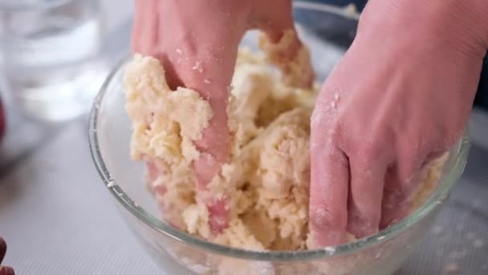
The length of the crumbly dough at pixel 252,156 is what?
165 millimetres.
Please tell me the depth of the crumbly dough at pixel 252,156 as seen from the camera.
502 millimetres.
